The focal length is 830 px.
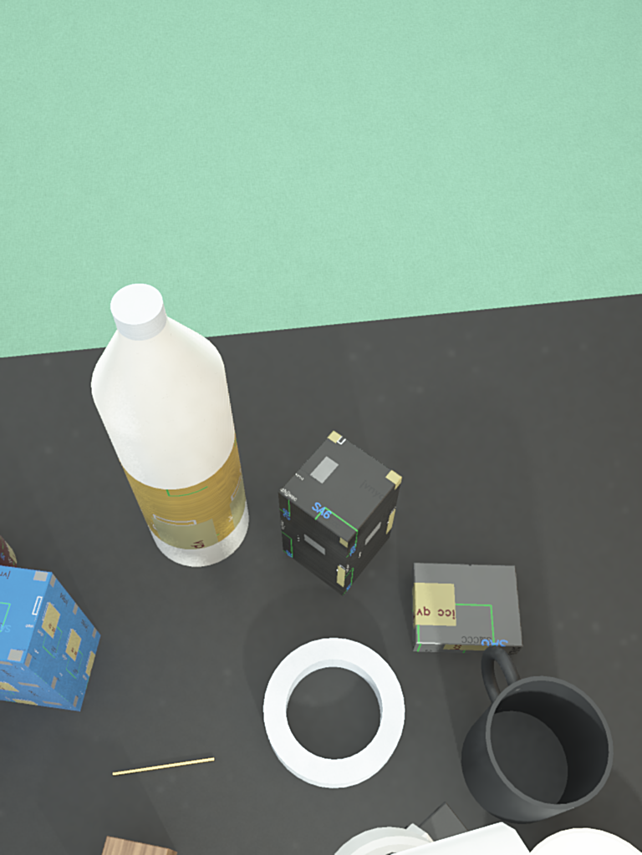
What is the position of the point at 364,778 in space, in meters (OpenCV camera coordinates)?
(0.033, 0.267, 0.628)

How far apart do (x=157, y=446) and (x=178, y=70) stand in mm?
1831

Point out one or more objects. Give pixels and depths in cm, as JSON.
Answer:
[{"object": "box", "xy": [338, 511], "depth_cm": 62.2}]

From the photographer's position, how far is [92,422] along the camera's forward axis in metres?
0.800

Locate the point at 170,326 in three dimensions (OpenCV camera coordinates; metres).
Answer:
(-0.092, -0.061, 0.505)

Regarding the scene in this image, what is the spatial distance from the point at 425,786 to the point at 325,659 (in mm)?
122

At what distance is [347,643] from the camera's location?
67.0 cm

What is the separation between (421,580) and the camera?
2.281ft

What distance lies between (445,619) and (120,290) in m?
0.378

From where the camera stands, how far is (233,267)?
1.773 meters

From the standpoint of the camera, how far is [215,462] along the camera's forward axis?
0.590 m

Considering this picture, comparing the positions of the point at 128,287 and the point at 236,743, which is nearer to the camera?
the point at 128,287

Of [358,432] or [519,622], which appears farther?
[358,432]

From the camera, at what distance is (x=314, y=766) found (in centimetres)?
62.2

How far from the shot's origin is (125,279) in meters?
1.754

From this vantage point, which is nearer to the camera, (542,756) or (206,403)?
(206,403)

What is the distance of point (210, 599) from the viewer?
0.712 m

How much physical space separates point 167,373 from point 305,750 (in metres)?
0.315
